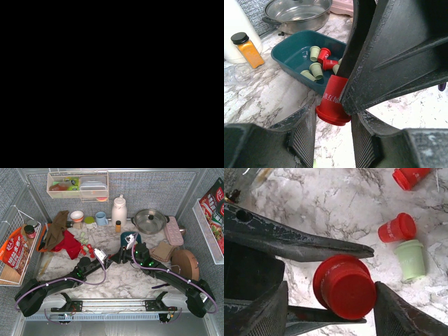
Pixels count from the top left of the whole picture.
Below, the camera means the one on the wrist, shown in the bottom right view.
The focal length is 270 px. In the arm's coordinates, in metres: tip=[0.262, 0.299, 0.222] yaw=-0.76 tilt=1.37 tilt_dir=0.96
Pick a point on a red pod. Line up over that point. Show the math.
Red pod: pixel (398, 227)
Where the gripper would land: (324, 290)
Error right in the image ~ -0.021 m, after correcting for the viewing angle (in raw pixels, the point is right of the landing spot)
Error up in the image ~ 0.130 m
Image right, in the arm's axes = (cos(yaw), sin(yaw)) = (cos(-0.76), sin(-0.76)) = (0.725, -0.689)
Image up, in the arm's axes = (-sin(yaw), cos(yaw)) = (0.689, 0.725)
Move = error right * image right + error up * image up = -0.021 * (0.725, -0.689) + 0.130 * (0.689, 0.725) = (0.074, 0.109) m
New position = tip + move = (0.262, 0.299) + (0.074, 0.109) = (0.336, 0.408) m
Distance to move = sqrt(0.074**2 + 0.109**2) = 0.132 m
Lined up before the move (within 0.02 m)? 0.132 >= 0.02, so no
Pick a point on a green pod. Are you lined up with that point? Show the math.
Green pod: pixel (409, 260)
Where the gripper would land: (324, 290)
Error right in the image ~ -0.015 m, after correcting for the viewing angle (in raw pixels, the point is right of the landing spot)
Error up in the image ~ 0.085 m
Image right, in the arm's axes = (cos(yaw), sin(yaw)) = (cos(-0.76), sin(-0.76)) = (0.725, -0.689)
Image up, in the arm's axes = (-sin(yaw), cos(yaw)) = (0.689, 0.725)
Move = error right * image right + error up * image up = -0.015 * (0.725, -0.689) + 0.085 * (0.689, 0.725) = (0.048, 0.072) m
New position = tip + move = (0.262, 0.299) + (0.048, 0.072) = (0.310, 0.371) m
Distance to move = sqrt(0.048**2 + 0.072**2) = 0.087 m
Lined up (within 0.02 m)? 0.087 >= 0.02, so no
